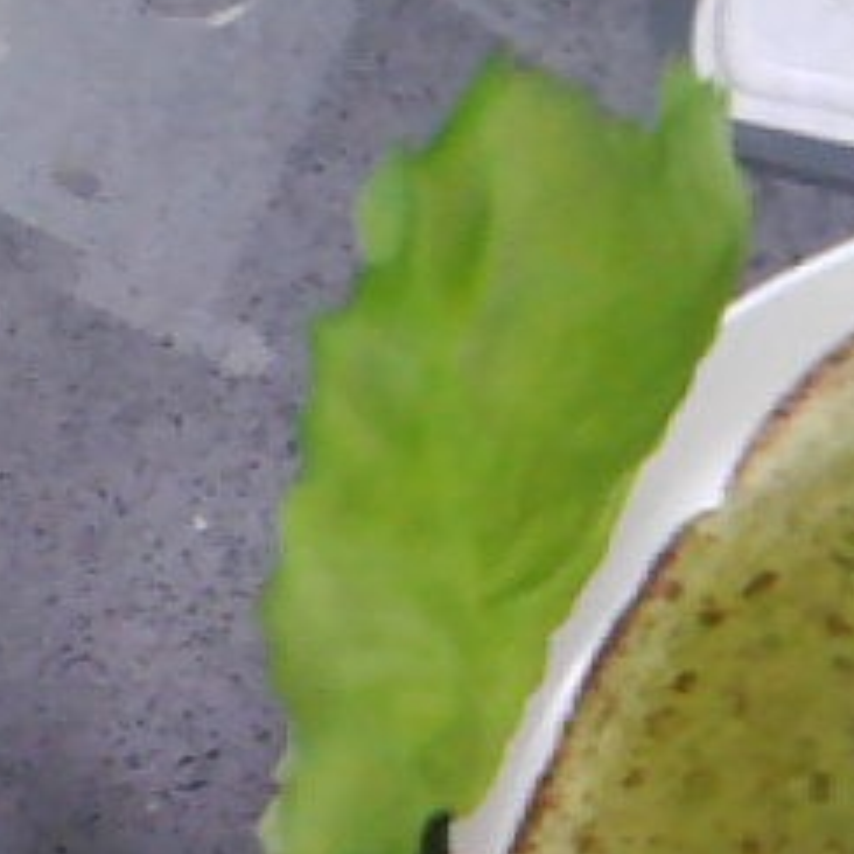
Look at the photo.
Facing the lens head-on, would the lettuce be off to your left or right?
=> left
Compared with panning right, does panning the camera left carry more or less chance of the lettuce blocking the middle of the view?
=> less
